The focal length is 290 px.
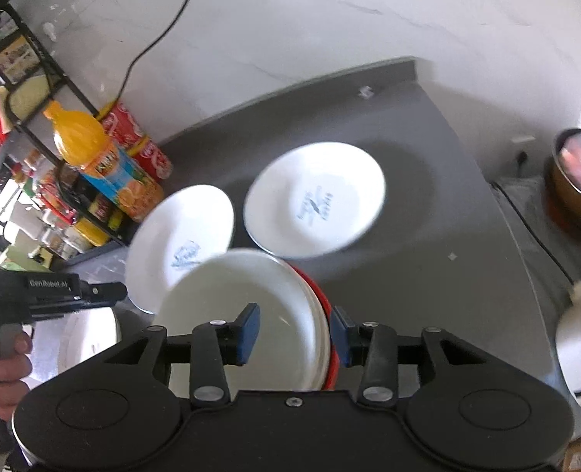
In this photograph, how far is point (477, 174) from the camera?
0.304 meters

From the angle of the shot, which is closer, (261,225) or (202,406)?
(202,406)

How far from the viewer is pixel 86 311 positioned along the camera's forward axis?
41.2cm

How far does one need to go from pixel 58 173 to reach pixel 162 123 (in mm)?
240

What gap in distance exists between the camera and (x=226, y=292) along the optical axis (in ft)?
0.700

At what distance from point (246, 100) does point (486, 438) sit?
55.7 cm

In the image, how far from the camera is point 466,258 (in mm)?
262

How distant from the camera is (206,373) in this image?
0.207 ft

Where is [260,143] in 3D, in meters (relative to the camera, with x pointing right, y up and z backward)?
(-0.053, 0.164, -0.489)

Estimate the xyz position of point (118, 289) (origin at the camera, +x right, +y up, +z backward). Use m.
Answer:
(-0.163, -0.050, -0.233)

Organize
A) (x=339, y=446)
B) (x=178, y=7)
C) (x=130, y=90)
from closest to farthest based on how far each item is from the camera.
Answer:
1. (x=339, y=446)
2. (x=178, y=7)
3. (x=130, y=90)

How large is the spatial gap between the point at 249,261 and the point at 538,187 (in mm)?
679

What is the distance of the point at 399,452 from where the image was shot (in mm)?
37

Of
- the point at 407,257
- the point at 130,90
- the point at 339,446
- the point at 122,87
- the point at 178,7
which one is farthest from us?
the point at 130,90

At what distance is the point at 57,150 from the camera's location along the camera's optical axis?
350mm

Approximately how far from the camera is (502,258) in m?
0.245

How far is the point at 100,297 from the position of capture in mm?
211

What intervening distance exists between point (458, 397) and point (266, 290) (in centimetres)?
16.6

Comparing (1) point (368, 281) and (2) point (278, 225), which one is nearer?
(1) point (368, 281)

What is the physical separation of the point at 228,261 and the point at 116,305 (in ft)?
1.129

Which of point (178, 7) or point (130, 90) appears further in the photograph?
point (130, 90)

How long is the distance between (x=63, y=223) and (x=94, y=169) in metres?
0.213

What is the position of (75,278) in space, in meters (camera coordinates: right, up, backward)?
(-0.169, -0.033, -0.178)
